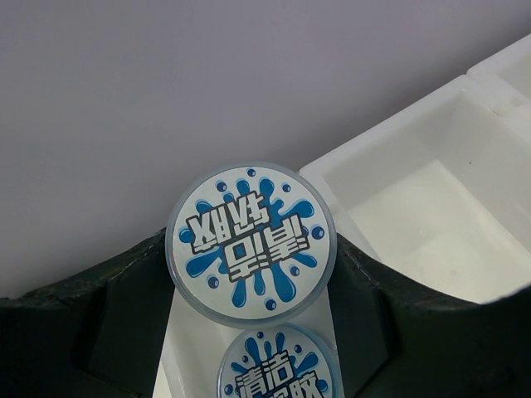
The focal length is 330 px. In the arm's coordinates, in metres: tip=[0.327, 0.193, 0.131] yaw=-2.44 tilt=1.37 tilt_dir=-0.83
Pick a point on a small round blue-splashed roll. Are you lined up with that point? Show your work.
Small round blue-splashed roll: at (251, 240)
Where the gripper would land if it went straight down: (252, 238)
Offset right in the image ≈ 0.009 m
Offset up in the image ≈ -0.014 m
Image right, in the arm's axes = (cos(yaw), sin(yaw)) = (cos(-2.44), sin(-2.44)) = (-0.764, -0.645)
Image up, in the arm's axes = (-sin(yaw), cos(yaw)) = (0.645, -0.764)
Move = offset right × image right + offset up × image up = 0.009 × (-0.764, -0.645) + (-0.014) × (0.645, -0.764) = (-0.016, 0.005) m
Goal = tip + move = (0.327, 0.193) + (-0.016, 0.005) = (0.311, 0.198) m
Length of the move = √((-0.016)² + 0.005²) = 0.017 m
Lined up (within 0.02 m)? 0.017 < 0.02, so yes
